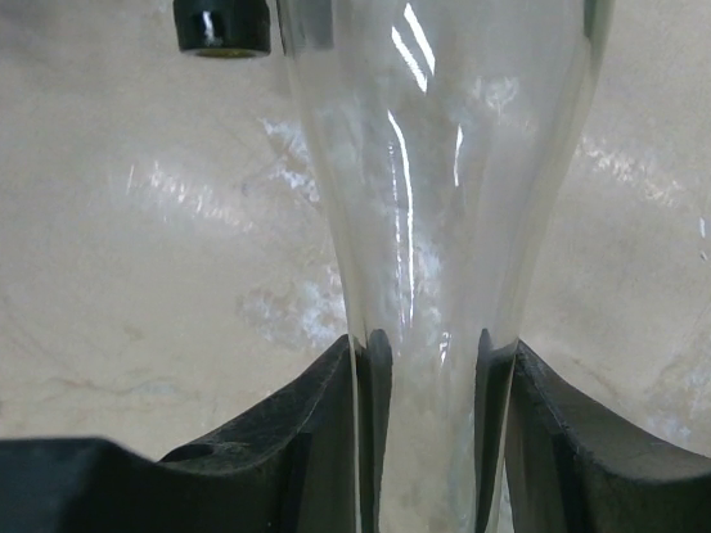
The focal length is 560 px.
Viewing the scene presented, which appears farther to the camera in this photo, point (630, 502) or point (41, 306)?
point (41, 306)

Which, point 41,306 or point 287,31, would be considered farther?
point 41,306

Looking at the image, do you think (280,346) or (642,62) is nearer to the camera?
(642,62)

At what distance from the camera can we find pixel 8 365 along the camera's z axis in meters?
0.313

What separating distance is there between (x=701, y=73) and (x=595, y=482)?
0.234 m

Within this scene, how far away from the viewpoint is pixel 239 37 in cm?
19.3

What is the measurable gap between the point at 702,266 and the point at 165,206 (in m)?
0.258

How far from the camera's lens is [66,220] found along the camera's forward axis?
0.285 m

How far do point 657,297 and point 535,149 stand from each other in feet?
0.316

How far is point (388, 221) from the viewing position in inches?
9.84

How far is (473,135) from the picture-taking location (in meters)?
0.239

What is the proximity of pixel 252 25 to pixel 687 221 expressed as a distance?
0.205 meters

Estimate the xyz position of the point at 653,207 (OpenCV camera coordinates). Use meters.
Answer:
(0.139, -0.028, 0.244)

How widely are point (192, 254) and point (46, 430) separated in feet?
0.439

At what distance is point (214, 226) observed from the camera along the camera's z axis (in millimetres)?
276

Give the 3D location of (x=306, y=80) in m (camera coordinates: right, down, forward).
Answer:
(-0.020, -0.082, 0.252)

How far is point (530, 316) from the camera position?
0.267 meters

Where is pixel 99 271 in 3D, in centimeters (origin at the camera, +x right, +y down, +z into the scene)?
(-12.2, 0.3, 29.1)

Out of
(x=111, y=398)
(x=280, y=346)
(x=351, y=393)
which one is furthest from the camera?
(x=111, y=398)

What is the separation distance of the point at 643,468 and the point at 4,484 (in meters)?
0.061

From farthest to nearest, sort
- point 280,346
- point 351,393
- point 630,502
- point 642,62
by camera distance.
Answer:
point 280,346, point 642,62, point 351,393, point 630,502

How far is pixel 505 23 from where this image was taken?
229 millimetres

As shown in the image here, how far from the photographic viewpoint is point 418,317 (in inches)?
9.56
